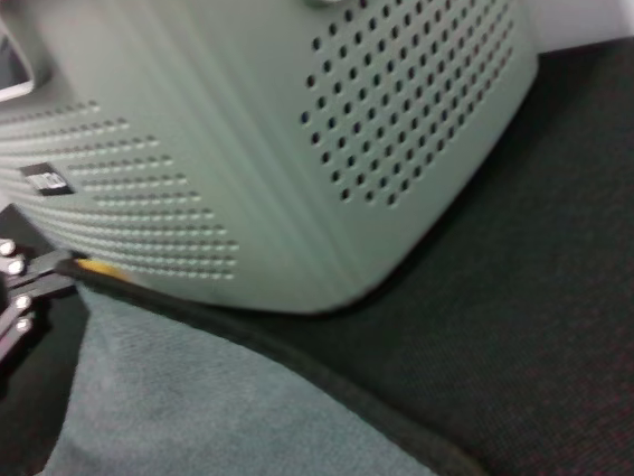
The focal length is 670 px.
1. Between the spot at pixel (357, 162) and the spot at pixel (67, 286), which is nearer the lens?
The spot at pixel (357, 162)
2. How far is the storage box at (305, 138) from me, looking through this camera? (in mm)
Approx. 280 mm
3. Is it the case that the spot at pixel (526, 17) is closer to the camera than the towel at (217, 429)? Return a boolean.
False
